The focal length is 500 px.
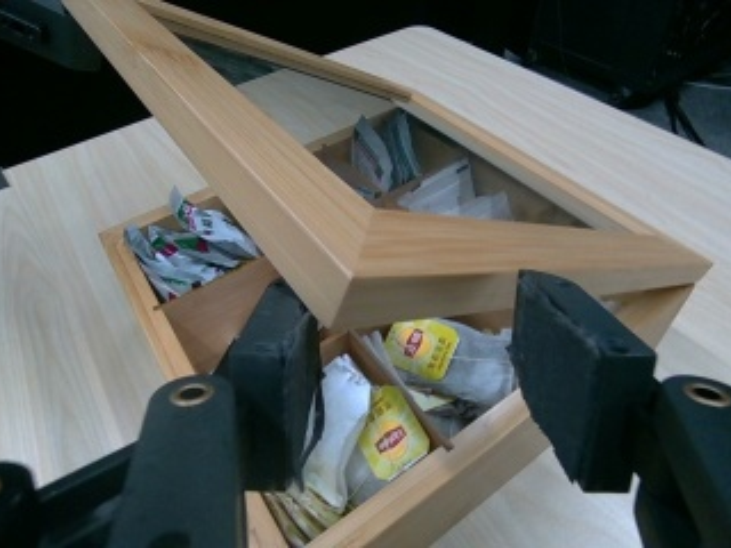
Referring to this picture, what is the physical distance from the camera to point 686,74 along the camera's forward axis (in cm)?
162.7

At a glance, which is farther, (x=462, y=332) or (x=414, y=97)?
(x=414, y=97)

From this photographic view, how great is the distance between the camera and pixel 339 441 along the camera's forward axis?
0.199 metres

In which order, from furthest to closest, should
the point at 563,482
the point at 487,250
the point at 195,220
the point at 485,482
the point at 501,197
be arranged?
the point at 501,197 → the point at 195,220 → the point at 563,482 → the point at 485,482 → the point at 487,250

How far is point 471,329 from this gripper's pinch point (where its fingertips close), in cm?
13.3

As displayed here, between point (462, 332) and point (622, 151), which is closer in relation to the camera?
point (462, 332)

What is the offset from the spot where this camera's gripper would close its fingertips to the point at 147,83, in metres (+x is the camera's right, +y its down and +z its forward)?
(-0.076, -0.066, 0.036)

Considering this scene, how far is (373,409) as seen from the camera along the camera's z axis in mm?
209

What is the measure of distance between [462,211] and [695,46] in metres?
1.895

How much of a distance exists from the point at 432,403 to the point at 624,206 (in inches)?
10.43

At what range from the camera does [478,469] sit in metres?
0.198

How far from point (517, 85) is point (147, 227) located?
0.421 metres

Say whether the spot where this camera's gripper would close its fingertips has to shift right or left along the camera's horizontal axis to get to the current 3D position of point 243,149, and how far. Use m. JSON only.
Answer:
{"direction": "left", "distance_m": 0.036}

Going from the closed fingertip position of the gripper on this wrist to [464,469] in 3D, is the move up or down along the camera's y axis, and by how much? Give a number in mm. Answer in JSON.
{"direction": "down", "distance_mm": 65}

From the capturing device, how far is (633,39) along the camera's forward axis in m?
1.508

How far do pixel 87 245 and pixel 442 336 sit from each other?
31.0 cm

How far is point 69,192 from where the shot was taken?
0.450m

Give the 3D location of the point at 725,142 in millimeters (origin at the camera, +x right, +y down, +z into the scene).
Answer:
(1107, -404, 1495)

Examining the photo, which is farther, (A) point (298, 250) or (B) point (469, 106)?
(B) point (469, 106)

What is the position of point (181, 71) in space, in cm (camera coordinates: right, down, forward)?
(-5.9, -6.5, 15.8)

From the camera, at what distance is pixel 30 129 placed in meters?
0.948

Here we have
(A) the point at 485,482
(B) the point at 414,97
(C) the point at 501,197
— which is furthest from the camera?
(B) the point at 414,97

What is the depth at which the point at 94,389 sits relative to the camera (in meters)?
0.306

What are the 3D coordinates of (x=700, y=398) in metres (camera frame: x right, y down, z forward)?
(0.043, 0.016, 0.062)

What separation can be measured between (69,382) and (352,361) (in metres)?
0.196

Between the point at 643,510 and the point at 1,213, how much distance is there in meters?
0.521

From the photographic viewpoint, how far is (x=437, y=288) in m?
0.092
